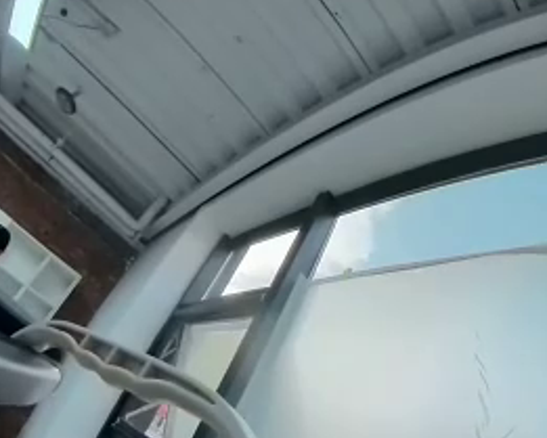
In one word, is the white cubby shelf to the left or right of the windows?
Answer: Left
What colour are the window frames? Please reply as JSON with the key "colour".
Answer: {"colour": "dark grey"}
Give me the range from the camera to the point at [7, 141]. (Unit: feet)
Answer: 7.8 feet.
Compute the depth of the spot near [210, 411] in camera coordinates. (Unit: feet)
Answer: 0.3 feet.
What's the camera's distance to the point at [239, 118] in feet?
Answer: 6.6 feet.
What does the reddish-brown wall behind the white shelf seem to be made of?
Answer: It seems to be made of brick.
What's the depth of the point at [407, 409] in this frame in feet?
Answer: 2.1 feet.
